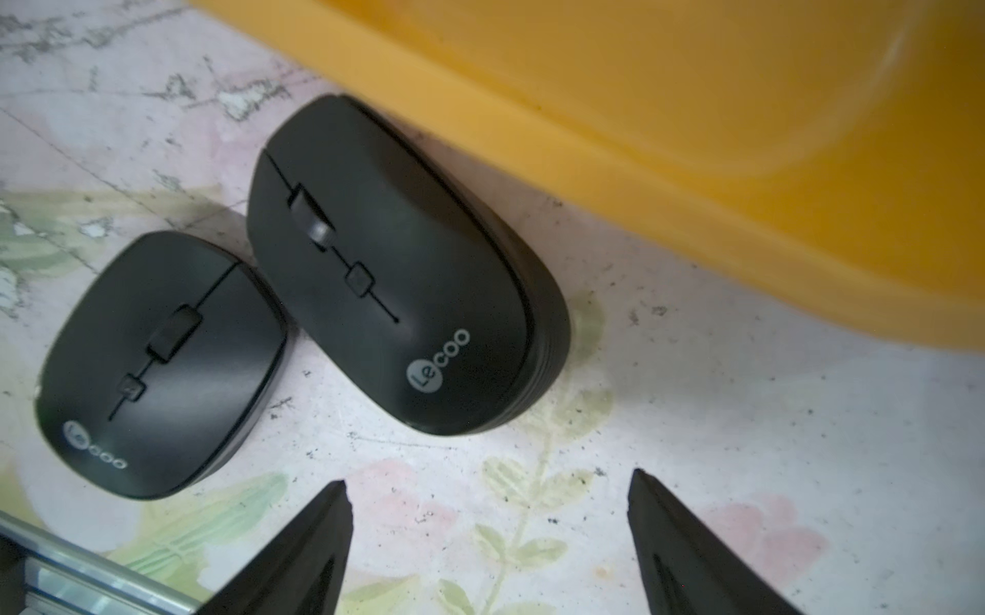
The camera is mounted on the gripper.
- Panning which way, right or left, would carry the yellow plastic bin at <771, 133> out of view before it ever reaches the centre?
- left
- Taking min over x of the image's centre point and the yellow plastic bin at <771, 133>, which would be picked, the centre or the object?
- the centre
